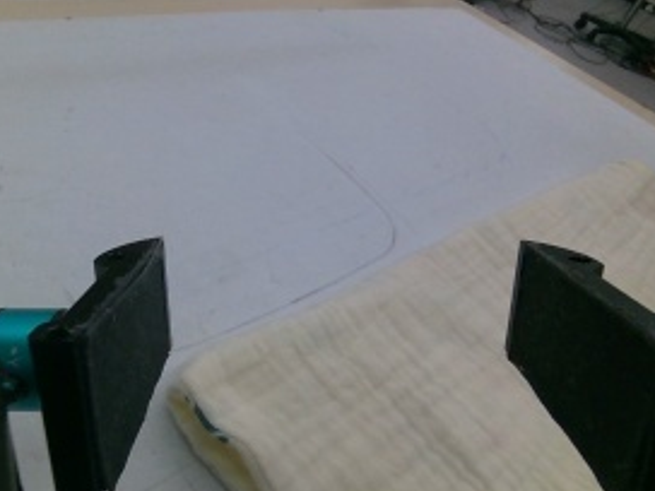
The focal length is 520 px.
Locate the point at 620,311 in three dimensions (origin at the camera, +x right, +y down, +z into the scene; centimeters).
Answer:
(4.2, 0.9, 7.7)

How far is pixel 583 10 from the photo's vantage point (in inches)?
147.10

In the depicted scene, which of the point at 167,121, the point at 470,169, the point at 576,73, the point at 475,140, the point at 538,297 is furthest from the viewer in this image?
the point at 576,73

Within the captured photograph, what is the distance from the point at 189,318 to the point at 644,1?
14.934 feet

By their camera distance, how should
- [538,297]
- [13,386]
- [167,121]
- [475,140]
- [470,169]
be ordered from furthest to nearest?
[475,140] > [470,169] > [167,121] > [538,297] > [13,386]

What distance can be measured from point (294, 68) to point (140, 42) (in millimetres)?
94

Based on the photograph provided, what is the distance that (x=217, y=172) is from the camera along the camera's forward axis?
23.4 cm

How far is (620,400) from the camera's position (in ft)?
0.247

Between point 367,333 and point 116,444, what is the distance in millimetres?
129

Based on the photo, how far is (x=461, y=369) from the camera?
7.68 inches

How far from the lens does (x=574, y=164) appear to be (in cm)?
34.9

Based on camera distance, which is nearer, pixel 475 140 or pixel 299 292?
pixel 299 292

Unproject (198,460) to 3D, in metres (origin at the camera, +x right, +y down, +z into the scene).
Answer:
(-0.036, 0.060, 0.142)

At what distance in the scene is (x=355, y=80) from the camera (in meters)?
0.344

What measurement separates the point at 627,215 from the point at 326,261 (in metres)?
0.203

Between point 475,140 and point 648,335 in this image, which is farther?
point 475,140

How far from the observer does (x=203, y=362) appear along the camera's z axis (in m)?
0.162

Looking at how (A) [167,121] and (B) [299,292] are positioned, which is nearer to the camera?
(B) [299,292]

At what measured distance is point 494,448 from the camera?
0.175 metres

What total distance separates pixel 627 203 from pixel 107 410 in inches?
12.98

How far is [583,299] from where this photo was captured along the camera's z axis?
0.085 metres

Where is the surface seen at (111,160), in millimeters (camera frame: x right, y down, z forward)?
(-93, -37, 219)

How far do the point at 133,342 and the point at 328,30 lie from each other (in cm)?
36.3
